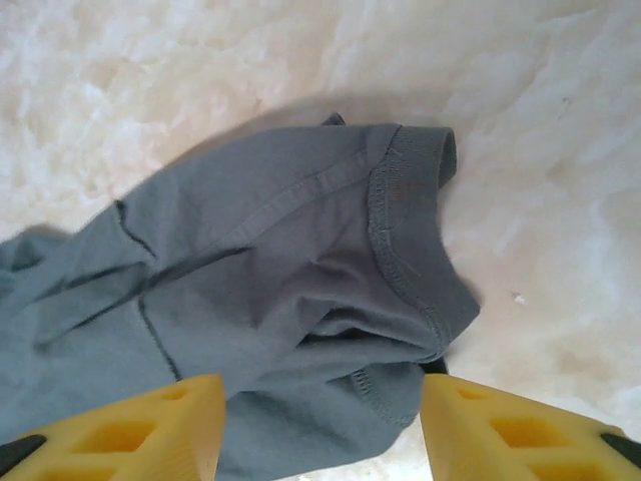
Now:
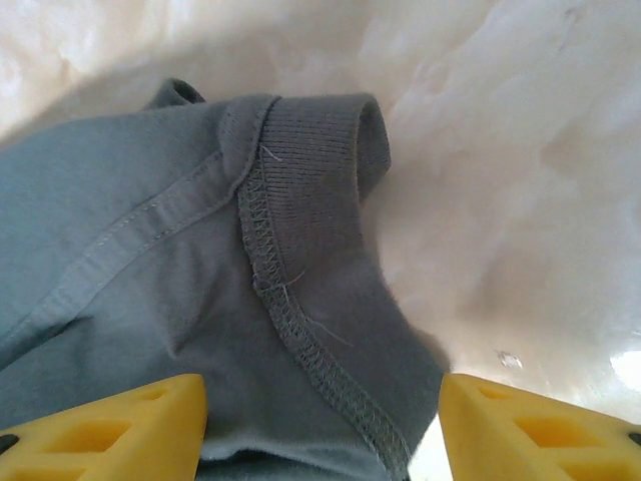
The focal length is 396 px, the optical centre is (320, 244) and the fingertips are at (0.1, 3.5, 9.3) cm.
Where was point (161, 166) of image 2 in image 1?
[330, 155]
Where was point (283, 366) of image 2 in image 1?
[378, 279]
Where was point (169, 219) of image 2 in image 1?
[326, 185]
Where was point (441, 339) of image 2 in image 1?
[476, 281]
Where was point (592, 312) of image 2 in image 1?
[572, 271]
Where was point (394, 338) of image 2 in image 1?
[447, 274]
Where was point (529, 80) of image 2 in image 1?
[540, 133]
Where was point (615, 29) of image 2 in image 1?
[591, 111]
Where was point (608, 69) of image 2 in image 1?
[585, 132]
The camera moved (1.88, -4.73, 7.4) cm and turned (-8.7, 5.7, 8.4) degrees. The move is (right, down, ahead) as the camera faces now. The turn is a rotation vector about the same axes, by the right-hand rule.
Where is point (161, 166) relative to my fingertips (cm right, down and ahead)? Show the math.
Match in image 1: (330, 155)
Lens distortion: small
Without the rotation = (330, 155) rotated by (8.7, -5.7, -8.4) degrees = (272, 91)
Disparity in x = 272 - 161 = 111 px
Pixels from centre = 272 - 320 = -48 px
Depth = (focal length * move right - pixels from centre * move ahead) / disparity = (396 * 1.88 - (-48) * 7.4) / 111 = (744.48 - (-355.2)) / 111 = 1099.68 / 111 = 9.9 cm
Right of the camera = (x - centre x) * depth / focal length = (161 - 320) * 9.9 / 396 = -4.0 cm
Down from the camera = (y - centre y) * depth / focal length = (166 - 244) * 9.9 / 396 = -2.0 cm
From the fingertips = (right, down, depth) - fingertips = (-4.0, -2.0, 9.9) - (0.1, 3.5, 9.3) = (-4.1, -5.5, 0.6) cm
If I closed now, would that point be between the fingertips? no
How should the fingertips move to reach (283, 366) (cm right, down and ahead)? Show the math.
Match in image 1: (378, 279)
Lens distortion: small
Without the rotation = (378, 279) rotated by (8.7, -5.7, -8.4) degrees = (338, 213)
Disparity in y = 213 - 366 = -153 px
Pixels from centre = 213 - 244 = -31 px
Depth = (focal length * move down - pixels from centre * move ahead) / disparity = (396 * (-4.73) - (-31) * 7.4) / (-153) = (-1873.08 - (-229.4)) / (-153) = -1643.68 / (-153) = 10.7 cm
Right of the camera = (x - centre x) * depth / focal length = (283 - 320) * 10.7 / 396 = -1.0 cm
Down from the camera = (y - centre y) * depth / focal length = (366 - 244) * 10.7 / 396 = 3.3 cm
From the fingertips = (right, down, depth) - fingertips = (-1.0, 3.3, 10.7) - (0.1, 3.5, 9.3) = (-1.1, -0.2, 1.4) cm
If I closed now, would that point be between the fingertips? maybe
